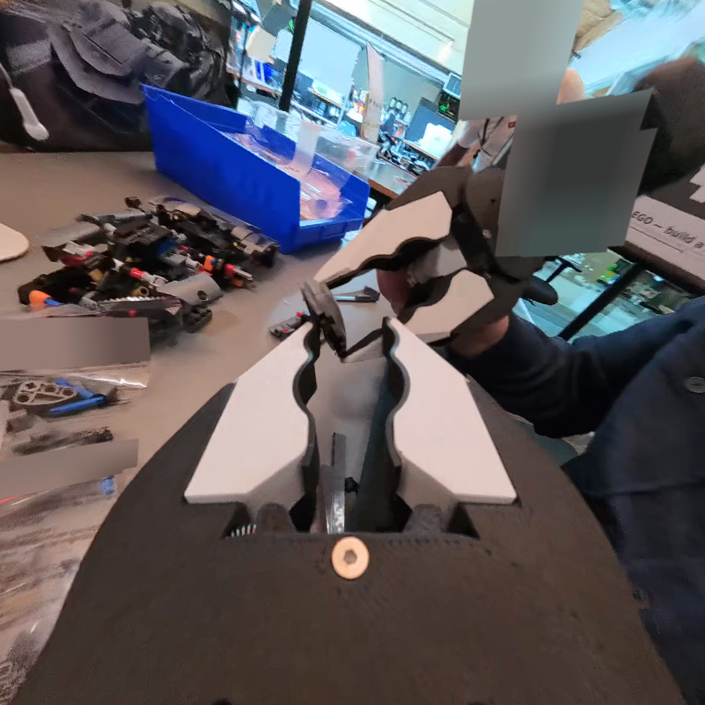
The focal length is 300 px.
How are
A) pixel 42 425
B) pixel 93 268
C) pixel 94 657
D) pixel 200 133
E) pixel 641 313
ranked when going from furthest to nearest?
pixel 641 313 > pixel 200 133 > pixel 93 268 > pixel 42 425 > pixel 94 657

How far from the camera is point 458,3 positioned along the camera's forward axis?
4.408 meters

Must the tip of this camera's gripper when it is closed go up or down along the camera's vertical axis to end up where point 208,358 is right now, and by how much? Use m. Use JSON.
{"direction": "down", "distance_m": 0.021}

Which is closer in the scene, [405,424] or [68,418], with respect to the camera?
[405,424]

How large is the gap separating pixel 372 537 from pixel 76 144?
61.5 cm

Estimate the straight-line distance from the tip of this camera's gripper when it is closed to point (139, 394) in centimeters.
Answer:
15.9

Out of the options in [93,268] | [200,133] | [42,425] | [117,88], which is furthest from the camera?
[117,88]

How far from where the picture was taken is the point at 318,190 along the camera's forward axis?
1.649 feet

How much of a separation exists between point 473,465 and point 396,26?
22.987ft

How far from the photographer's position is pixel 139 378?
0.208 m

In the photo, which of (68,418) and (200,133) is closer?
(68,418)

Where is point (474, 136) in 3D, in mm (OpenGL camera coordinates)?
(608, 1077, -1476)

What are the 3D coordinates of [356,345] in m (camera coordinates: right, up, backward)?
(0.002, 0.004, -0.154)

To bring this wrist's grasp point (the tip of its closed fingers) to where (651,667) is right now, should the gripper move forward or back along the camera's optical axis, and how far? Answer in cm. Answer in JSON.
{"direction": "back", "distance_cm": 11.0}

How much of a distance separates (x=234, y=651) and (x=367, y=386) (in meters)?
0.258

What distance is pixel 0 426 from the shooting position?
15.5 centimetres

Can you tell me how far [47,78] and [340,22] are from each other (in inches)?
253.96

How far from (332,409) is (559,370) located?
26.2 centimetres

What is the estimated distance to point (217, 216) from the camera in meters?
0.333

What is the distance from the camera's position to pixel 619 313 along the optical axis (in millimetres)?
3412

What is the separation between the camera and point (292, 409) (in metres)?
0.083

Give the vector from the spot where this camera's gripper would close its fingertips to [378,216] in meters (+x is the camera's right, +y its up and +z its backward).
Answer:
(0.014, 0.058, -0.009)

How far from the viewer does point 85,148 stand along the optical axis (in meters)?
0.421

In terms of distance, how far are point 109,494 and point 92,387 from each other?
0.072 m

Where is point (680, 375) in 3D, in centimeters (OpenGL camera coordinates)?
(26.8, -1.8, -24.2)

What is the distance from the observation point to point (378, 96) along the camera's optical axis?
191.3 cm

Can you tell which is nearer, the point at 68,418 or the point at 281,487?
the point at 281,487
